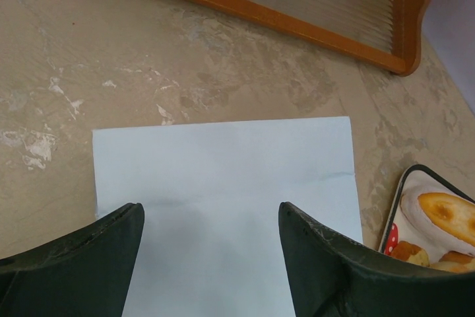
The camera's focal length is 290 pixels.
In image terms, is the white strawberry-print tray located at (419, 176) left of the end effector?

no

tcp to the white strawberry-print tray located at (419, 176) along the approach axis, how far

about 18.0 cm

